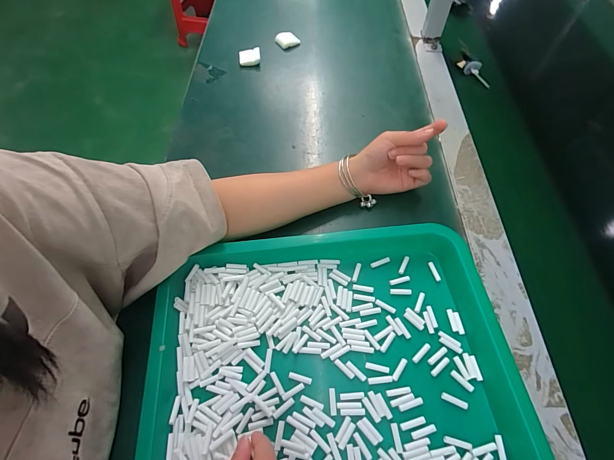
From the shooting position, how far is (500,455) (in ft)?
0.925

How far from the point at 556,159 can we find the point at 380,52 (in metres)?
0.605

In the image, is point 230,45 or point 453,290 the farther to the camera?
point 230,45

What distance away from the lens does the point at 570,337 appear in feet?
1.273

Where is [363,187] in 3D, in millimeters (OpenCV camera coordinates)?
(70, -53, 410)

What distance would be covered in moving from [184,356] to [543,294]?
448 mm

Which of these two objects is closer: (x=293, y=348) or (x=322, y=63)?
(x=293, y=348)

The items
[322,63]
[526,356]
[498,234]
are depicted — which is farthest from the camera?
[322,63]

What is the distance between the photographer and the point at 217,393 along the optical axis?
0.310 meters

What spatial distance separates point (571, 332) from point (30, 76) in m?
2.369

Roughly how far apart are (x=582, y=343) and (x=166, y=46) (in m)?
2.108

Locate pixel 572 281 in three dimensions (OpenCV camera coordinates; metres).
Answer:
(0.343, 0.067, 0.427)

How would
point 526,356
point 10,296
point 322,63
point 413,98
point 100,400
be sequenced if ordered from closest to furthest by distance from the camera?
1. point 10,296
2. point 100,400
3. point 526,356
4. point 413,98
5. point 322,63

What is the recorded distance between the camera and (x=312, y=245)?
36.5 cm

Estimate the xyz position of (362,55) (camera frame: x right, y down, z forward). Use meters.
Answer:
(0.100, -0.316, 0.596)

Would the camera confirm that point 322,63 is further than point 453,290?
Yes

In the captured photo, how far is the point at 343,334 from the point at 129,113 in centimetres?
173.8

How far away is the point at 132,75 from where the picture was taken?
1.736 meters

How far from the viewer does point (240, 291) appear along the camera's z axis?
35.6cm

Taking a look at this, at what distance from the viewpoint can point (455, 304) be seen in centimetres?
35.1

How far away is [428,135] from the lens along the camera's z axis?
388 mm

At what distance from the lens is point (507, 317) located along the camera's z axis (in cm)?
35.1

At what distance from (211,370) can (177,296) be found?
82mm
